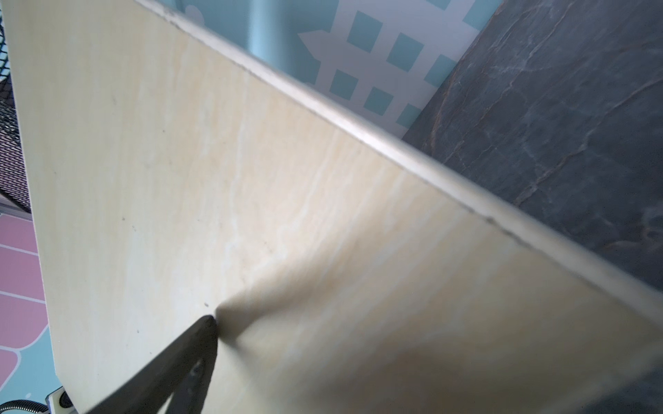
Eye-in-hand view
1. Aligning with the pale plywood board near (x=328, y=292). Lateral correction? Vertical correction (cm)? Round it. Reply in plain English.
0 centimeters right and 4 centimeters up to line up with the pale plywood board near (x=328, y=292).
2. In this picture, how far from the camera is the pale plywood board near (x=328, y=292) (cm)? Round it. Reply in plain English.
Its depth is about 7 centimeters.
